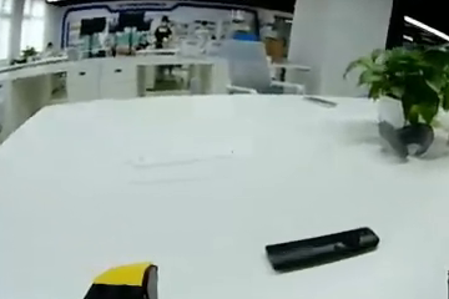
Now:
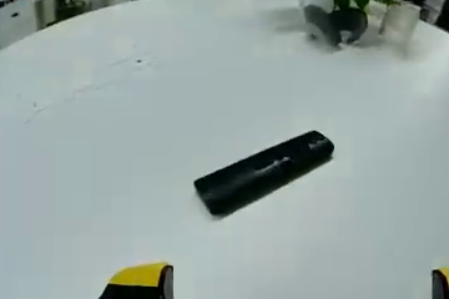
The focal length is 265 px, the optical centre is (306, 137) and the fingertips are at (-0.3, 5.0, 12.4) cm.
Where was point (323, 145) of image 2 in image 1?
[371, 238]
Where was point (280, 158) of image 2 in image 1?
[334, 242]
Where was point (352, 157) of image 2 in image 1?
[396, 249]
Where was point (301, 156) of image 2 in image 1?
[352, 243]
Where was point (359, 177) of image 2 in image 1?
[400, 265]
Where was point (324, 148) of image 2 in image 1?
[372, 241]
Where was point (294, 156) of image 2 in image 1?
[347, 242]
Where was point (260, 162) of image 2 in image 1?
[318, 242]
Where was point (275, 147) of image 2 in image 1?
[332, 234]
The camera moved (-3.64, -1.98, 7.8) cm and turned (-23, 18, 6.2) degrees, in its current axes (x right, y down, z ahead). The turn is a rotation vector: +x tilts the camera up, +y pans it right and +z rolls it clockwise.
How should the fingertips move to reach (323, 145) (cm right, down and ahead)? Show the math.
Same point in image 1: (371, 238)
Lens distortion: too large to triangulate
Depth ≈ 28.8 cm
Right of the camera = (x - centre x) * depth / focal length = (323 - 306) * 28.8 / 265 = 1.8 cm
Down from the camera = (y - centre y) * depth / focal length = (145 - 137) * 28.8 / 265 = 0.9 cm
Offset = (right, down, depth) - fingertips = (1.8, 0.9, 28.8) - (-0.3, 5.0, 12.4) = (2.1, -4.1, 16.4) cm
If I closed now, would that point be between the fingertips? no
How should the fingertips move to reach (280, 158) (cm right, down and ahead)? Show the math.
Same point in image 1: (334, 242)
Lens distortion: too large to triangulate
Depth ≈ 25.9 cm
Right of the camera ≈ -2.7 cm
Down from the camera ≈ 2.1 cm
Offset = (right, down, depth) - fingertips = (-2.7, 2.1, 25.9) - (-0.3, 5.0, 12.4) = (-2.4, -2.9, 13.5) cm
If I closed now, would that point be between the fingertips? no
